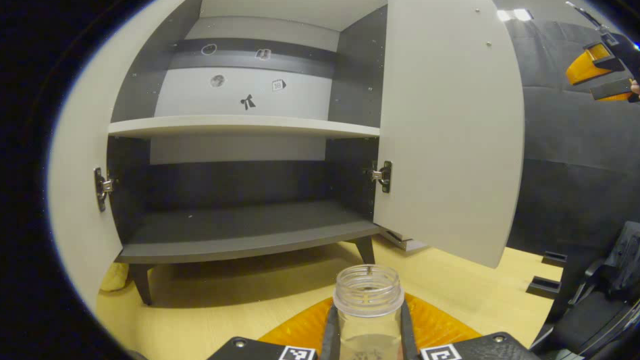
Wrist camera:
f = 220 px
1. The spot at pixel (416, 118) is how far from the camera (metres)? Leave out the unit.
0.308
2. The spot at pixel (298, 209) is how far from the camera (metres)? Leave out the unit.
0.509
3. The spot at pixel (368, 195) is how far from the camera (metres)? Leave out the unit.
0.436
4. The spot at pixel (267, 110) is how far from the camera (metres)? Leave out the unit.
0.556
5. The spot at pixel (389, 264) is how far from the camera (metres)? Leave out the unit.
0.453
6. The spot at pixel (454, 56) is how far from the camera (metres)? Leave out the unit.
0.224
